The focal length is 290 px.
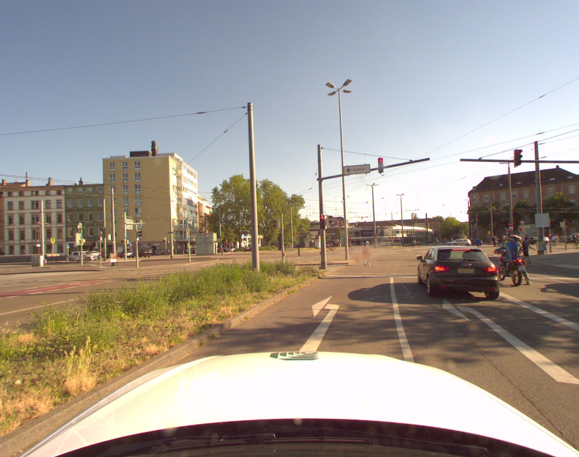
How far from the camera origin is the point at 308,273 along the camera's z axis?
506 inches

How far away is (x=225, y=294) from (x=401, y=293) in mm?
5167

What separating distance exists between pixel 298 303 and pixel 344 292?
203 cm

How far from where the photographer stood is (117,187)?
68.5m

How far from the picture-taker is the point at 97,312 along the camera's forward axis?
6.44 metres

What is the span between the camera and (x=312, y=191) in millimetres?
25537

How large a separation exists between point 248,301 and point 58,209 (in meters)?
81.0

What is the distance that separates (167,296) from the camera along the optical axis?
6.86m

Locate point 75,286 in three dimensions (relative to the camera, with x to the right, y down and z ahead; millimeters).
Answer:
(-9492, 2563, 12960)

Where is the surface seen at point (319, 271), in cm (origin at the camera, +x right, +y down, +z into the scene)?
(145, 206, 1407)

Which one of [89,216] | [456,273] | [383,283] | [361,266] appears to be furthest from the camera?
[89,216]

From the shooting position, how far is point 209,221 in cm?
7282

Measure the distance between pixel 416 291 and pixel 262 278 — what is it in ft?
15.7

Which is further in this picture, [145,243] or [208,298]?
[145,243]

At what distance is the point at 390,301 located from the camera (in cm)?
740

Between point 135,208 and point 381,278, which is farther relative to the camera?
point 135,208

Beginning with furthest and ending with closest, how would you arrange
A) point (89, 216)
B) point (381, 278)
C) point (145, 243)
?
point (89, 216), point (145, 243), point (381, 278)

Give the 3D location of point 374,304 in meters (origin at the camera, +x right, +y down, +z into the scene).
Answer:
(2.10, 1.85, 7.17)

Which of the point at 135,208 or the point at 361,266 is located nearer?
the point at 361,266

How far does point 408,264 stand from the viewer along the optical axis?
66.9ft

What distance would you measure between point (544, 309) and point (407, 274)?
24.0 ft

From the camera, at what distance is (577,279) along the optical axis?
11.3m

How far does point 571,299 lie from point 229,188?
7261cm
